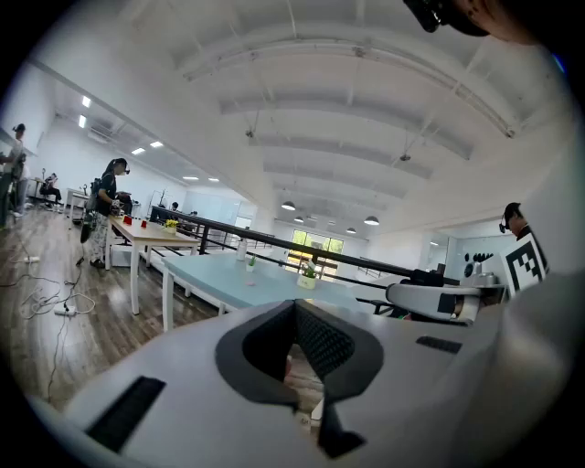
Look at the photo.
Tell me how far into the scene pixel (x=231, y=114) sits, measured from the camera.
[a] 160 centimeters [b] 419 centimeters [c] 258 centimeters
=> c
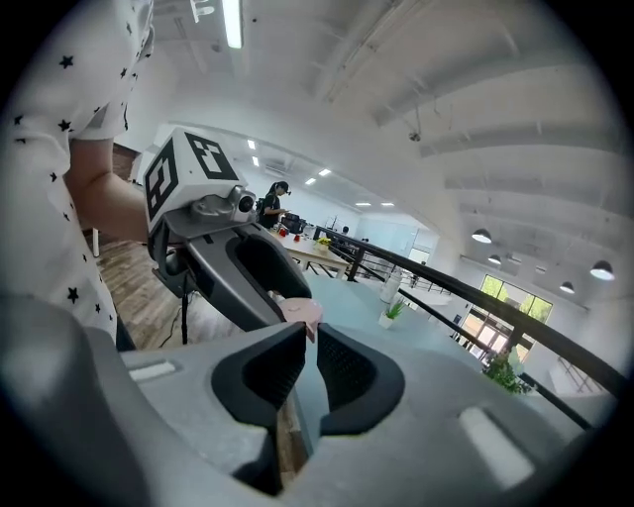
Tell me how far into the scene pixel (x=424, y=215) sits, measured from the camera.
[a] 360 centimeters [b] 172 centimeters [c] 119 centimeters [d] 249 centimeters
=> a
